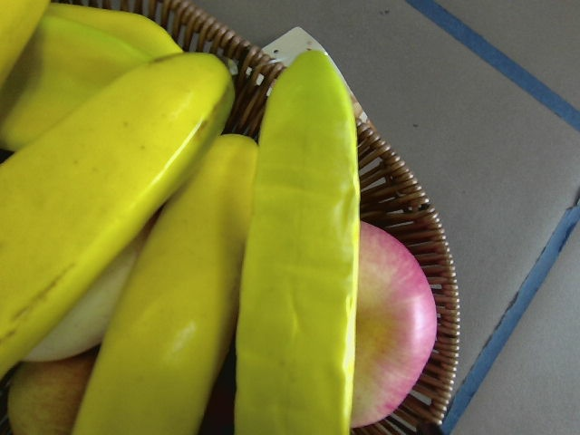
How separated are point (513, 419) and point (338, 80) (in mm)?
224

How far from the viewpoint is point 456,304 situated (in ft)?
0.63

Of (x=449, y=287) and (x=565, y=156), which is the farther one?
(x=565, y=156)

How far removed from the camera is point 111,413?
121 mm

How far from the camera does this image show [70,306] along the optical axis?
120mm

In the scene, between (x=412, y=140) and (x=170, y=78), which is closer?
(x=170, y=78)

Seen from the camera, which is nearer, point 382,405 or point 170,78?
point 170,78

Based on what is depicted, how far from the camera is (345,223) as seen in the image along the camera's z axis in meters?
0.12

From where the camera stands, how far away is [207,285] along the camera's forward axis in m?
0.13

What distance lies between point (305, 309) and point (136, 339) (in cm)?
5.3

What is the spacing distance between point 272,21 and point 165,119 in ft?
0.43

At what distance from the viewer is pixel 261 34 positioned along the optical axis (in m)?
0.22

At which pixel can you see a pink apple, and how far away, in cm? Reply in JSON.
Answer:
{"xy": [391, 326], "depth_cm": 14.7}

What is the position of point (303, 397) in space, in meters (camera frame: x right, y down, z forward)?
(0.003, 0.048, 0.111)

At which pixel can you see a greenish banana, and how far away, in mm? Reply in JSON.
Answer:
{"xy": [300, 263], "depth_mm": 117}

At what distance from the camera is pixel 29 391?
0.537 feet

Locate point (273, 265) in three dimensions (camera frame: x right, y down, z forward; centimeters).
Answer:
(-0.5, 1.4, 11.9)

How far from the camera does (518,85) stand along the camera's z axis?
9.52 inches

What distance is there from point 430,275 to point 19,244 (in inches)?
6.38
